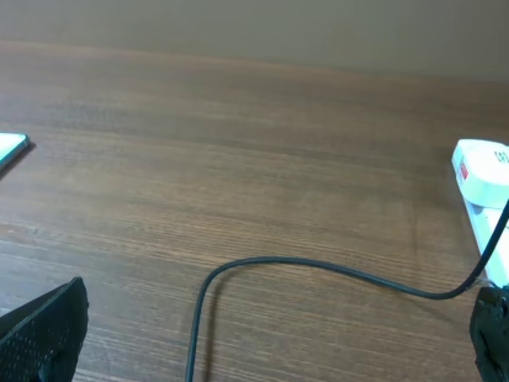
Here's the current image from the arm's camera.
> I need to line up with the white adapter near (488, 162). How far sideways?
Right: 15.7 centimeters
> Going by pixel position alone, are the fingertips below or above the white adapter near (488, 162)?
Below
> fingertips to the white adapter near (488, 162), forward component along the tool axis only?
20.5 centimeters
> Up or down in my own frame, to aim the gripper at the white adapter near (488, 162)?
Down
